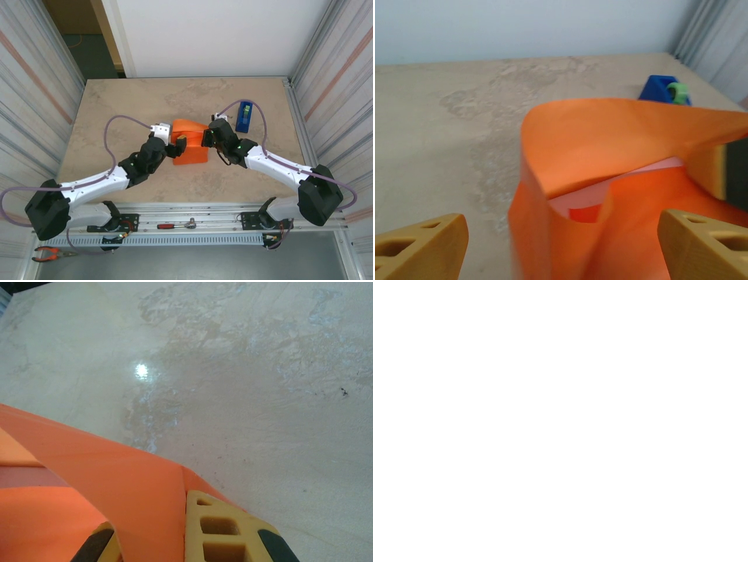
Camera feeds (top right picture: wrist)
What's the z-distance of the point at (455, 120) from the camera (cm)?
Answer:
38.2
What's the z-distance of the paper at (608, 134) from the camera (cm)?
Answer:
15.0
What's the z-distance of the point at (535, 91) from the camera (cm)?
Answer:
47.3
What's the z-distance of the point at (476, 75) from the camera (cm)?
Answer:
48.1
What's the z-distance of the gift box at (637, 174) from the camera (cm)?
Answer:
16.9
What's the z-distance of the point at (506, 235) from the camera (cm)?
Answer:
26.6
